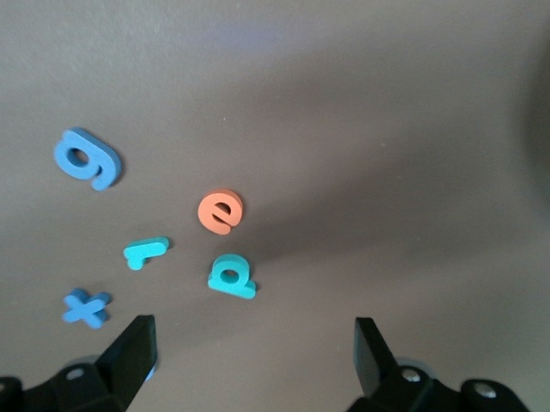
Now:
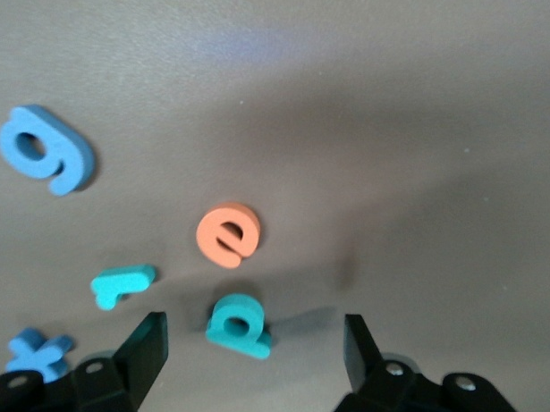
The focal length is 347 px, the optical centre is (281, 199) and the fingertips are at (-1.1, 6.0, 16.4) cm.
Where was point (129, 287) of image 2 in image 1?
[151, 253]
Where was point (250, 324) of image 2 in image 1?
[240, 274]
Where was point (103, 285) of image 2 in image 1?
[132, 253]
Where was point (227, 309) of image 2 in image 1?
[222, 264]
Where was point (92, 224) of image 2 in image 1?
[122, 209]
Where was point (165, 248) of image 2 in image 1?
[175, 223]
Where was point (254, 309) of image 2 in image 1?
[242, 264]
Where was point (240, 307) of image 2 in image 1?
[231, 263]
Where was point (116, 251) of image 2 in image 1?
[140, 228]
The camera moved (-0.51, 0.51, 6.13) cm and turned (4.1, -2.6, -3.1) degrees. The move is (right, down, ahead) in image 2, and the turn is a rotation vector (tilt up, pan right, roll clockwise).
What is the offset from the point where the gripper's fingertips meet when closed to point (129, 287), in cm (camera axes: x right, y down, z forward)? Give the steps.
In image 1: (151, 253)
Lens distortion: small
Corrected for the turn = (151, 253) rotated by (-4.1, 2.6, 3.1) degrees = (164, 271)
Disparity in x = 164 − 129 = 35 px
Pixels from centre = 164 − 281 = -117 px
Depth = (focal length × move right − pixels from centre × move ahead) / disparity = (347 × (-0.51) − (-117) × 6.13) / 35 = (-176.97 − (-717.21)) / 35 = 540.24 / 35 = 15.4 cm
Right of the camera = (x − centre x) × depth / focal length = (129 − 281) × 15.4 / 347 = -6.7 cm
Down from the camera = (y − centre y) × depth / focal length = (287 − 199) × 15.4 / 347 = 3.9 cm
Offset = (right, down, depth) − fingertips = (-6.7, 3.9, 15.4) − (-1.1, 6.0, 16.4) = (-5.6, -2.1, -1.0) cm
Between the fingers? no
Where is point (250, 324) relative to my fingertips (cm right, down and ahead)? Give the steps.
In image 1: (240, 274)
Lens distortion: small
Corrected for the turn = (240, 274) rotated by (-4.1, 2.6, 3.1) degrees = (251, 298)
Disparity in y = 298 − 324 = -26 px
Pixels from centre = 298 − 199 = 99 px
Depth = (focal length × move down − pixels from centre × move ahead) / disparity = (347 × 0.51 − 99 × 6.13) / (-26) = (176.97 − 606.87) / (-26) = -429.9 / (-26) = 16.5 cm
Right of the camera = (x − centre x) × depth / focal length = (250 − 281) × 16.5 / 347 = -1.5 cm
Down from the camera = (y − centre y) × depth / focal length = (324 − 199) × 16.5 / 347 = 5.9 cm
Offset = (right, down, depth) − fingertips = (-1.5, 5.9, 16.5) − (-1.1, 6.0, 16.4) = (-0.4, -0.1, 0.1) cm
Between the fingers? yes
